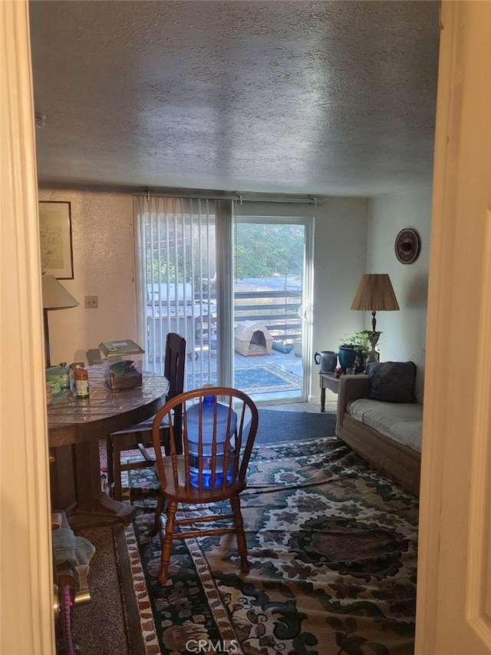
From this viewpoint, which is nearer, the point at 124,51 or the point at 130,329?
the point at 124,51

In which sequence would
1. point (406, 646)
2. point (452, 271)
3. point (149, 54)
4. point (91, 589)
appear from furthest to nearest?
point (91, 589)
point (406, 646)
point (149, 54)
point (452, 271)

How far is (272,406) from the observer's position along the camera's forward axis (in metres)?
5.25

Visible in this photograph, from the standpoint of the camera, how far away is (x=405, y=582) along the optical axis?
2359 millimetres

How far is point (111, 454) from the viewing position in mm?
3172

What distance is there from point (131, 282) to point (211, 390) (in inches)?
103

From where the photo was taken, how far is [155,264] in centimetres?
464

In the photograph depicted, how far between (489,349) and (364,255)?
195 inches

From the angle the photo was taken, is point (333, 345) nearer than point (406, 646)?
No

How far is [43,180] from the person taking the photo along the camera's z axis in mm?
4086

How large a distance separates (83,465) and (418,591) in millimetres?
2368

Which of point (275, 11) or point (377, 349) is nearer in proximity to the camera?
point (275, 11)

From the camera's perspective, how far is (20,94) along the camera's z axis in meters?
0.60

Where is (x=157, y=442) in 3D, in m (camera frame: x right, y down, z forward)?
(-0.39, 0.51, 2.22)

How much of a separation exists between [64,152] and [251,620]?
2.68m

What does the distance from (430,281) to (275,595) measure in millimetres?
1931

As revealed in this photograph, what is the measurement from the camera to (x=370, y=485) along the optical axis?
3.39 metres

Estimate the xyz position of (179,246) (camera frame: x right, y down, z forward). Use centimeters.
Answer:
(-62, -76, 468)

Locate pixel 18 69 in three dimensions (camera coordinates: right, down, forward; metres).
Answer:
(-0.27, -0.31, 0.60)

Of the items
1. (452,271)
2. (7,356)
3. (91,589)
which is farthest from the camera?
(91,589)

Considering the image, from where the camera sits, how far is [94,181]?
165 inches

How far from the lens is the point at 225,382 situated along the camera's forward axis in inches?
197

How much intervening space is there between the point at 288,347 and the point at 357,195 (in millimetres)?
1747
